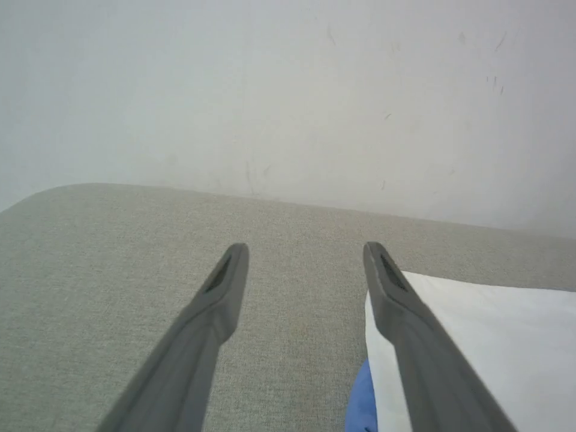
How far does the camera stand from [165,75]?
48.8 centimetres

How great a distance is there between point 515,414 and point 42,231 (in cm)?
46.3

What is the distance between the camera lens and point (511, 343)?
0.733ft

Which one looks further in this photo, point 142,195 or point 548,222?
point 548,222

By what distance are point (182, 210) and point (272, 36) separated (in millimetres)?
293

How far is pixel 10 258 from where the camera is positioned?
29.6 cm

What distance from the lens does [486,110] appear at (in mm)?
473

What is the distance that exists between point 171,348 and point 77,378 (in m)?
0.188

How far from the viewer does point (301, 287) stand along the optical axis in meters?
0.278

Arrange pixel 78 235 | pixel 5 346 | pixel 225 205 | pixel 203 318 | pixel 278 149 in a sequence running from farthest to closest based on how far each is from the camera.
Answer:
pixel 278 149 > pixel 225 205 > pixel 78 235 > pixel 5 346 > pixel 203 318

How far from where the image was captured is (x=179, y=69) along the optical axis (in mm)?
482

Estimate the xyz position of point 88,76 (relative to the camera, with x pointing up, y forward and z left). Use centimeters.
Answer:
(22.9, 49.9, 32.7)

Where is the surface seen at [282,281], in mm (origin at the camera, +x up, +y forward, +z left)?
(-62, 283, 4)

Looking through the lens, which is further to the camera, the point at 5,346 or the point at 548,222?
the point at 548,222

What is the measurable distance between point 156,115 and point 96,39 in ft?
0.445

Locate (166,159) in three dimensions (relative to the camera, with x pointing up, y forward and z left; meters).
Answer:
(0.105, 0.571, 0.225)

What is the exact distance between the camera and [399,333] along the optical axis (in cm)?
6.6

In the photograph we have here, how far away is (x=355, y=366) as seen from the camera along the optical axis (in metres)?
0.211

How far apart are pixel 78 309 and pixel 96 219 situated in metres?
0.152

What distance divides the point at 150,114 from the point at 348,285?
1.496ft

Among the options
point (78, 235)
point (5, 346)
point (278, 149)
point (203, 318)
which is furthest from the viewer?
point (278, 149)

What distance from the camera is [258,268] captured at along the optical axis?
0.981 ft

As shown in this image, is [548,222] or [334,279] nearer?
[334,279]
